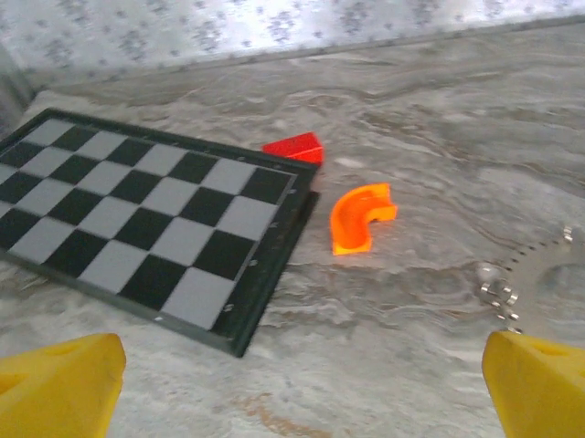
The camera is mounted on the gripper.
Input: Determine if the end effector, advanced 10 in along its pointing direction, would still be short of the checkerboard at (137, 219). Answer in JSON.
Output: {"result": false}
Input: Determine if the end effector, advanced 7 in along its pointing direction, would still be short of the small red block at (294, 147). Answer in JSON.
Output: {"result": true}
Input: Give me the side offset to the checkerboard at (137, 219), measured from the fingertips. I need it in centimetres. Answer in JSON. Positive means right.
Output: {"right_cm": -14.4}
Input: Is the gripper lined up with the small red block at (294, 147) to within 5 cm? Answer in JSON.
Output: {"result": true}
